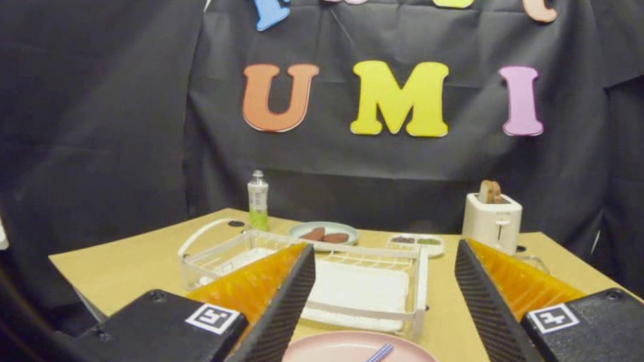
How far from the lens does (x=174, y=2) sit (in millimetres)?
892

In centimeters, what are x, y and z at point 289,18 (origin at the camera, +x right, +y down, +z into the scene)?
(-17.3, -74.9, 102.5)

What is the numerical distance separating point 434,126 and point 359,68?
1.210ft

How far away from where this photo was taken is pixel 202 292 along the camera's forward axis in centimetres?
9.8

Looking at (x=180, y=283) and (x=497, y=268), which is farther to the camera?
(x=180, y=283)

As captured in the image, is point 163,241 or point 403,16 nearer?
point 163,241

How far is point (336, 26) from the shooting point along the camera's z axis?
0.980m

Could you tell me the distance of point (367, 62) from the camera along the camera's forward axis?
3.164 feet

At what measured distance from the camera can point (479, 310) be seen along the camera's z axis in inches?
3.68

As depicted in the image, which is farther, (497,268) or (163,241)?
(163,241)

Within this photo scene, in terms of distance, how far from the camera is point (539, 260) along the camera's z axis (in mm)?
536

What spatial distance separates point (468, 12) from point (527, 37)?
0.900ft

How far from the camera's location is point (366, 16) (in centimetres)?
94.6

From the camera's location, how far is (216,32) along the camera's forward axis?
1066 millimetres

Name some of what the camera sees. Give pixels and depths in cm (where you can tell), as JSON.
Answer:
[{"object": "black cloth wall", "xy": [91, 98]}, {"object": "blue-and-white patterned handle", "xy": [372, 360]}, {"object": "small white oblong dish", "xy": [418, 240], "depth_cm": 80.0}, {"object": "tan paper-covered table", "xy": [127, 270]}]

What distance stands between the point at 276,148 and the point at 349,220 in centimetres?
39.4

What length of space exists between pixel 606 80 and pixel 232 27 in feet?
5.326

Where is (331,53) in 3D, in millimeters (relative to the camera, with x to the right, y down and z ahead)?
(20, -539, 993)
